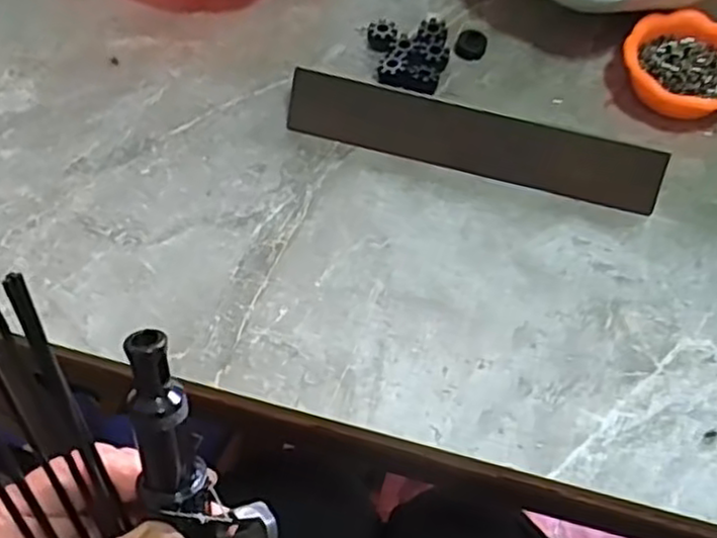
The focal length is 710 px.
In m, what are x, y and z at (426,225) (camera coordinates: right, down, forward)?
(0.038, -0.025, 0.400)

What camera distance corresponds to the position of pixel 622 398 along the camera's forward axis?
0.35m

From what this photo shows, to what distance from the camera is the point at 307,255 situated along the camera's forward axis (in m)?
0.39

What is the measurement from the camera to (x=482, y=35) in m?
0.47

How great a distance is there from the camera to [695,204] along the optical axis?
41.4cm

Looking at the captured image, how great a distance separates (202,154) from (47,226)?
0.10 m

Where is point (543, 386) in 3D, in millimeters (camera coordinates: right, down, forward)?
(92, 58, 354)

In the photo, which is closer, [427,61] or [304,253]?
[304,253]

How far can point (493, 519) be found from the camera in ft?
1.44

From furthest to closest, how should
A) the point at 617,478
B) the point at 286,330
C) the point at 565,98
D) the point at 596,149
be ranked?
the point at 565,98 > the point at 596,149 > the point at 286,330 > the point at 617,478

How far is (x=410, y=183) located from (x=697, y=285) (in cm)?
16.7

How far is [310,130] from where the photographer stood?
430 mm

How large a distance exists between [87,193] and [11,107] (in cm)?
8.7

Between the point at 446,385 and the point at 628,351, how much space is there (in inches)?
3.81

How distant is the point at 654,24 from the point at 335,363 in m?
0.30

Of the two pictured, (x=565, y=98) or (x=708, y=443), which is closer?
(x=708, y=443)

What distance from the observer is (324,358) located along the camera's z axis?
0.36m

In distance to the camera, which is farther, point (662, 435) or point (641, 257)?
point (641, 257)

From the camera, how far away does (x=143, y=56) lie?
0.46 meters

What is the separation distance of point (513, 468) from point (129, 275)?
0.22m

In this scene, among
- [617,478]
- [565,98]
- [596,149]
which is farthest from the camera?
[565,98]

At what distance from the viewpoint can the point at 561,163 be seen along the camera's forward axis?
415 mm

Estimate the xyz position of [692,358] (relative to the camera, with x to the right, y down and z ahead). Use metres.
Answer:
(0.170, 0.046, 0.364)
